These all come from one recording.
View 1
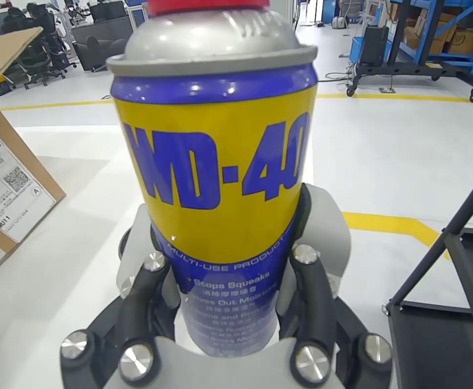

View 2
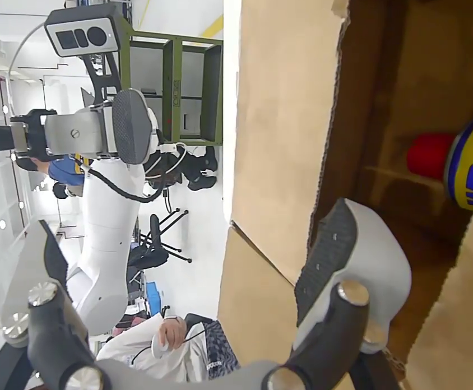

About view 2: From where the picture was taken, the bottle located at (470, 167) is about 162 mm away.
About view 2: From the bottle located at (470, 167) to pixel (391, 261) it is 122 mm.
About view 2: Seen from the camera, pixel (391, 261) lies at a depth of 84 mm.
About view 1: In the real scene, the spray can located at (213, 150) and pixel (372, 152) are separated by 1541 mm, point to point.
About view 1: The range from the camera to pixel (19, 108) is 2793 mm.
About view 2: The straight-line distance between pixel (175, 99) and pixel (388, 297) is 1738 mm.
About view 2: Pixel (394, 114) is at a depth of 226 mm.
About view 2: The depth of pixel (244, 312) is 252 mm.
